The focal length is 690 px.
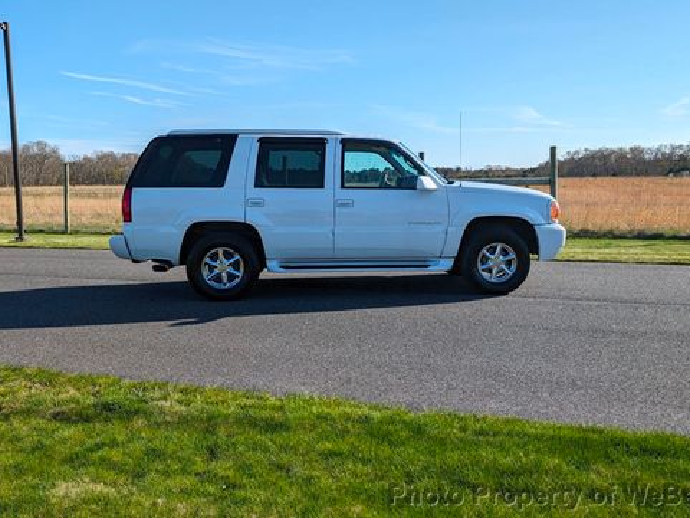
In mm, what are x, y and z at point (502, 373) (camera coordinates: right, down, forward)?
(1174, 852, 5126)

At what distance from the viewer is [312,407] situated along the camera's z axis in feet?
14.0

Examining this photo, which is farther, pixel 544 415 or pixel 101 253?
pixel 101 253

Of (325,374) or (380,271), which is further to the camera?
(380,271)

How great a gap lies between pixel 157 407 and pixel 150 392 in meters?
0.38

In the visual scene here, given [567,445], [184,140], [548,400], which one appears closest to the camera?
[567,445]

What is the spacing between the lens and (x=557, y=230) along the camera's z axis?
8.55m

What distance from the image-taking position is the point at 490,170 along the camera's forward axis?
2045cm

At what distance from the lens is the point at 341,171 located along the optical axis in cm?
829

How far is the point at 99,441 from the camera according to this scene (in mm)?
3794

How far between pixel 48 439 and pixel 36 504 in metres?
0.79

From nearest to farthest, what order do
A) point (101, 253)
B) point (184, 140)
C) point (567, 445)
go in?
point (567, 445), point (184, 140), point (101, 253)

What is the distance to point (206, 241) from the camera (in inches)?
325

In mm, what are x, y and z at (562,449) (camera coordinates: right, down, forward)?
(1124, 982, 3537)

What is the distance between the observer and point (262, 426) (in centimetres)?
396

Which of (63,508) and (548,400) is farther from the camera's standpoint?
(548,400)

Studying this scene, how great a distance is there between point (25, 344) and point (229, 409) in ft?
9.86

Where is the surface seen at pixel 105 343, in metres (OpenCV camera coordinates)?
(-2.17, 0.76, 6.35)

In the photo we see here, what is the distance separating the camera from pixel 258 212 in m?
8.22

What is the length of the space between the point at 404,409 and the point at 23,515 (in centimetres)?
218

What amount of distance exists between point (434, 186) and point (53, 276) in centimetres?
623

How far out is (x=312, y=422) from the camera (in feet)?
13.1

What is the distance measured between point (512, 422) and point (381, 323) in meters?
3.11
